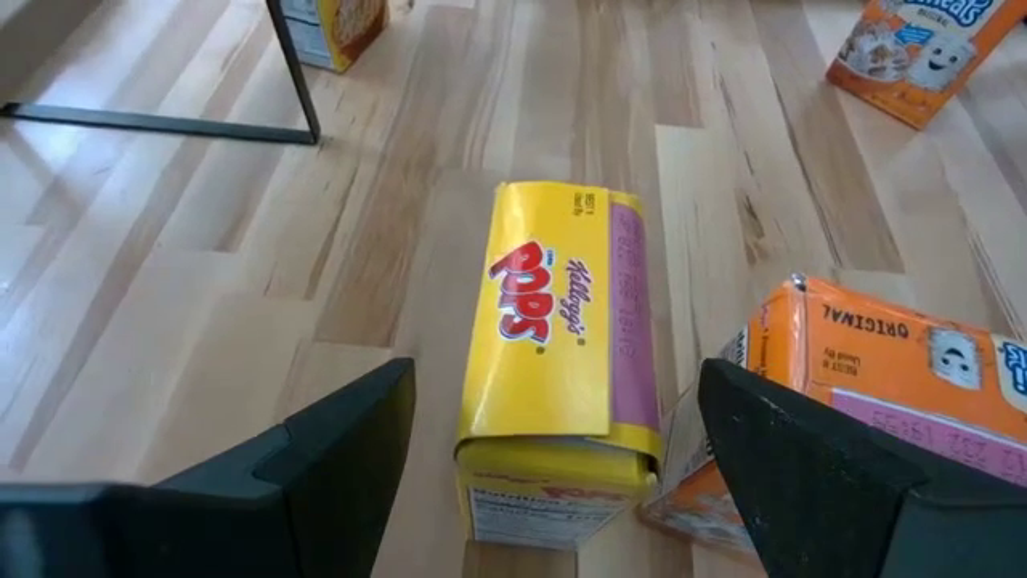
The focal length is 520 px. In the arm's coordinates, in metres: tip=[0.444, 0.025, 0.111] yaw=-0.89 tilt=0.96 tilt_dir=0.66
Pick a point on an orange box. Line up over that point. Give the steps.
Orange box: pixel (868, 394)
Going straight down, the gripper lands at: (565, 384)
Offset right in the picture ≈ 0.063 m
Offset up in the picture ≈ -0.003 m
Picture right, in the arm's axes = (cos(yaw), sin(yaw)) = (cos(-0.89), sin(-0.89)) = (0.629, -0.777)
Picture up, in the arm's axes = (-sin(yaw), cos(yaw)) = (0.777, 0.629)
Move = offset right × picture right + offset up × picture up = 0.063 × (0.629, -0.777) + (-0.003) × (0.777, 0.629) = (0.037, -0.051) m
Goal = tip + move = (0.444, 0.025) + (0.037, -0.051) = (0.481, -0.026) m
Length of the move = √(0.037² + (-0.051)²) = 0.063 m
Lined up already (within 0.02 m)? 0.063 ≥ 0.02, so no
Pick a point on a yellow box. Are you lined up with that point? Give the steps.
Yellow box: pixel (552, 336)
Going straight down, the gripper lands at: (565, 384)
Offset right in the picture ≈ -0.002 m
Offset up in the picture ≈ 0.007 m
Picture right, in the arm's axes = (cos(yaw), sin(yaw)) = (cos(-0.89), sin(-0.89)) = (0.629, -0.777)
Picture up, in the arm's axes = (-sin(yaw), cos(yaw)) = (0.777, 0.629)
Move = offset right × picture right + offset up × picture up = -0.002 × (0.629, -0.777) + 0.007 × (0.777, 0.629) = (0.004, 0.006) m
Goal = tip + move = (0.444, 0.025) + (0.004, 0.006) = (0.448, 0.031) m
Length of the move = √(0.004² + 0.006²) = 0.007 m
Lined up (within 0.02 m)? 0.007 < 0.02, so yes
